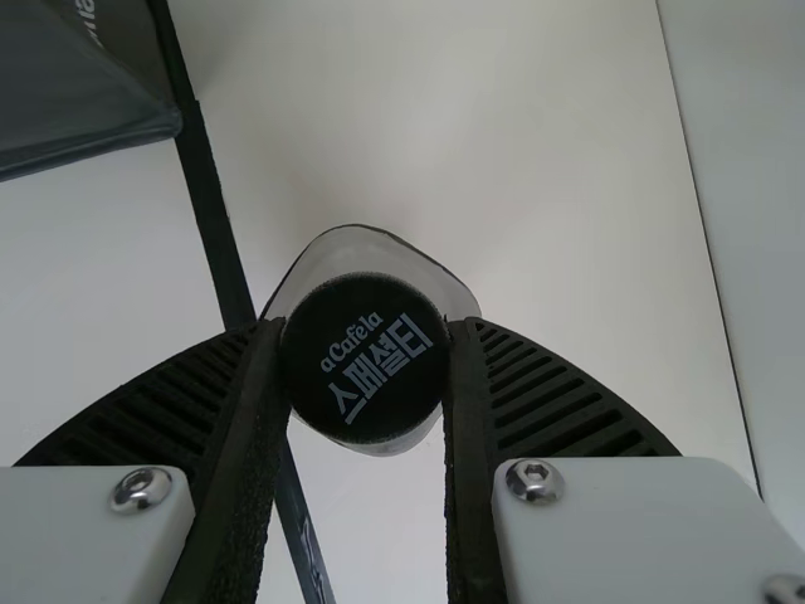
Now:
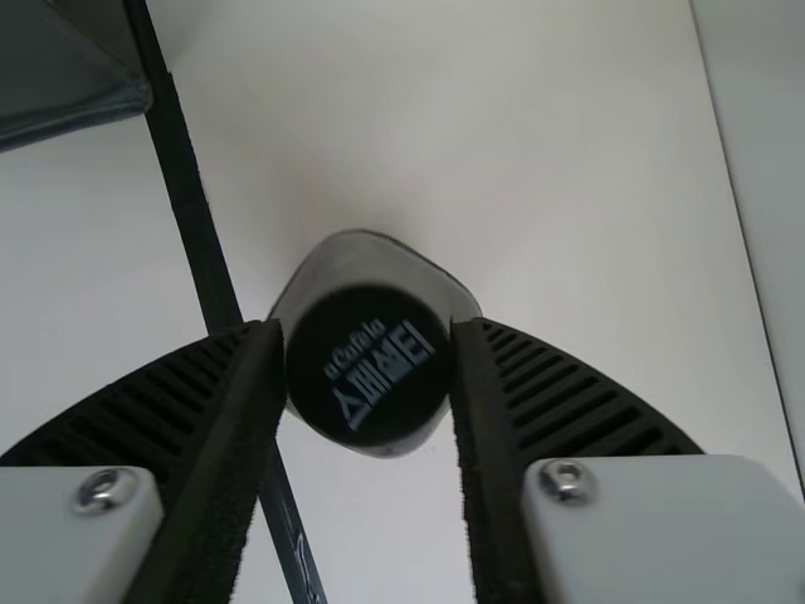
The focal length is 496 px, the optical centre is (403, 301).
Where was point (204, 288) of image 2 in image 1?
[224, 293]
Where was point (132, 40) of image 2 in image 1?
[165, 73]
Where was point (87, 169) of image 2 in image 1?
[121, 185]
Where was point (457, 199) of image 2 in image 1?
[451, 217]
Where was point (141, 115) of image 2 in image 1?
[171, 138]
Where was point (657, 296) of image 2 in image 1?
[629, 306]
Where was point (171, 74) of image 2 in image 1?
[198, 102]
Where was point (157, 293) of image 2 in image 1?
[182, 297]
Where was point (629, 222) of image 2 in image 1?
[605, 239]
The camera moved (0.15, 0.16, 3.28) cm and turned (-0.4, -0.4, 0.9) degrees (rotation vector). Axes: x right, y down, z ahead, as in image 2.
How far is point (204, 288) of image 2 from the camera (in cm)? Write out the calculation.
Match in image 1: (224, 293)
Lens distortion: small
Without the rotation = (224, 293) rotated by (0.4, 0.4, -0.9) degrees = (228, 292)
Parallax in x = 228 − 204 = 24 px
Pixels from centre = 228 − 403 = -175 px
Depth = (focal length × move right − pixels from centre × move ahead) / parallax = (496 × 0.15 − (-175) × 3.28) / 24 = (74.4 − (-574)) / 24 = 648.4 / 24 = 27.0 cm
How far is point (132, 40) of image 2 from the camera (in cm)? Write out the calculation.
Match in image 1: (165, 73)
Lens distortion: small
Without the rotation = (165, 73) rotated by (0.4, 0.4, -0.9) degrees = (165, 73)
Parallax in x = 165 − 132 = 33 px
Pixels from centre = 165 − 403 = -238 px
Depth = (focal length × move right − pixels from centre × move ahead) / parallax = (496 × 0.15 − (-238) × 3.28) / 33 = (74.4 − (-780.64)) / 33 = 855.04 / 33 = 25.9 cm
